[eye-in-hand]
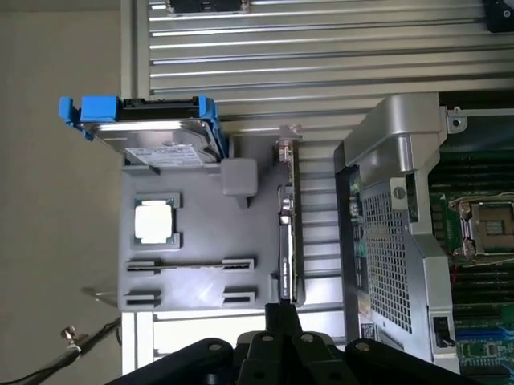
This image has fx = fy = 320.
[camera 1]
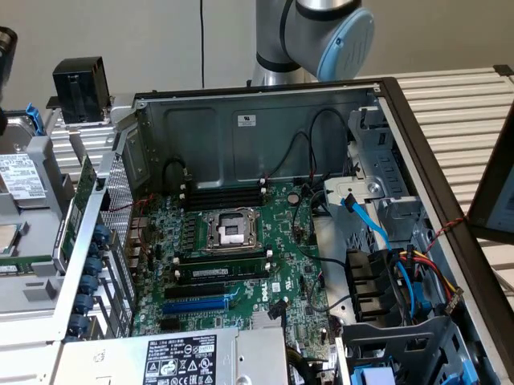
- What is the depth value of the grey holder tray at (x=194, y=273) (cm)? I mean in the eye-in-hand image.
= 36.6
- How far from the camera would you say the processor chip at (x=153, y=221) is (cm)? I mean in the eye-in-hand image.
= 36.1
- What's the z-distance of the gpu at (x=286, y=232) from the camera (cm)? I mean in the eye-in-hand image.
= 29.8
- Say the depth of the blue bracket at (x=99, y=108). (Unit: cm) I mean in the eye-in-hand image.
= 23.1
